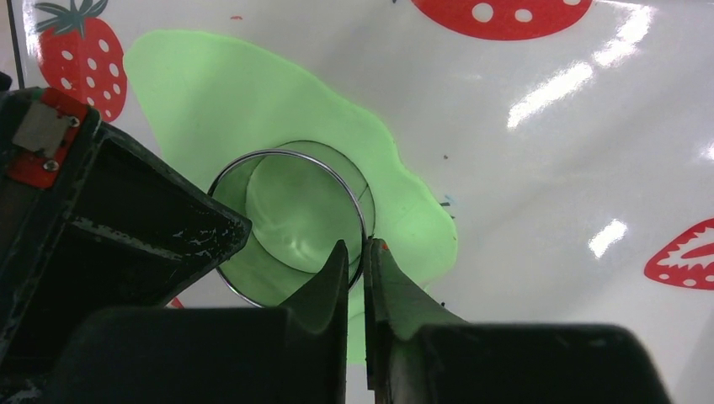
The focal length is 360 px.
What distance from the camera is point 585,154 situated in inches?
5.60

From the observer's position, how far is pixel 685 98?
0.13m

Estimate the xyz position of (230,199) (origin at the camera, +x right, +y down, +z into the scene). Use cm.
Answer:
(-6.7, -0.1, 18.2)

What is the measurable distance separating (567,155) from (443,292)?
80 millimetres

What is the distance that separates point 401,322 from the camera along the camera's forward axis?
7.3 cm

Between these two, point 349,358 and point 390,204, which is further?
point 349,358

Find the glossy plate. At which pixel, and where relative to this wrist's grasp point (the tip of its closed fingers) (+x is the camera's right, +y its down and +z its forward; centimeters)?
(539, 185), offset (7.3, -2.6, 0.0)

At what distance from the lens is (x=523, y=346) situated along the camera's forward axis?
3.3cm

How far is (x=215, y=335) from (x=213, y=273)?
183 millimetres

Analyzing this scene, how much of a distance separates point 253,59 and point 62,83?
0.378ft

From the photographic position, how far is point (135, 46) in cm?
17.8

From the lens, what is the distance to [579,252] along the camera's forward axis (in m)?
0.15

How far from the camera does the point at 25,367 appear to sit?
8.2 centimetres

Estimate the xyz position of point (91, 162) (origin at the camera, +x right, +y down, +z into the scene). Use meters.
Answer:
(-0.060, -0.009, 0.080)

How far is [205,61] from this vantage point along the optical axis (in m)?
0.17

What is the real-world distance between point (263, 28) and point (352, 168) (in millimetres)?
74

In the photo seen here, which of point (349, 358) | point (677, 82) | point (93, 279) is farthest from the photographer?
point (349, 358)

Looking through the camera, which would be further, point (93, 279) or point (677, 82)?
point (677, 82)
